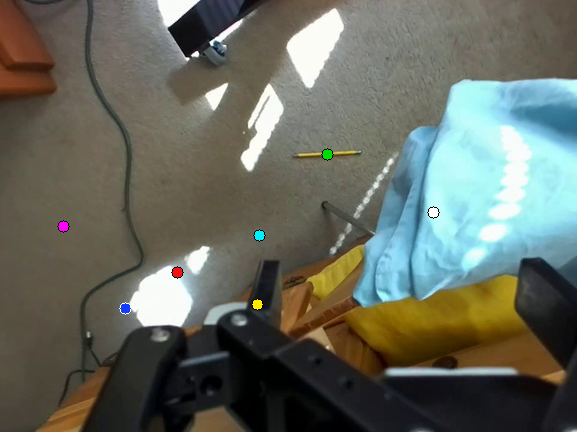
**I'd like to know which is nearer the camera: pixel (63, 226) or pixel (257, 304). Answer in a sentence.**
Looking at pixel (63, 226) and pixel (257, 304), what sits nearer the lens is pixel (257, 304).

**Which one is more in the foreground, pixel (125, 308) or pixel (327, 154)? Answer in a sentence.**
Weighing pixel (125, 308) against pixel (327, 154) for camera distance, the nearer is pixel (327, 154).

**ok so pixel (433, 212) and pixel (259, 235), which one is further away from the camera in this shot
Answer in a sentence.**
As for pixel (433, 212) and pixel (259, 235), the farther away is pixel (259, 235).

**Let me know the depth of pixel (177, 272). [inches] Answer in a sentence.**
The z-distance from the camera to pixel (177, 272) is 50.1 inches.

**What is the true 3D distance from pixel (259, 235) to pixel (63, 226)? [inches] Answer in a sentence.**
A string stretched from pixel (259, 235) to pixel (63, 226) would measure 22.4 inches.

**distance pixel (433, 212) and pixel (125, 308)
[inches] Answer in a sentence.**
The estimated distance from pixel (125, 308) to pixel (433, 212) is 48.2 inches.

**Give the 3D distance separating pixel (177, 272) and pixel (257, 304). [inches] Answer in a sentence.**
Going straight from pixel (177, 272) to pixel (257, 304) covers 47.0 inches.

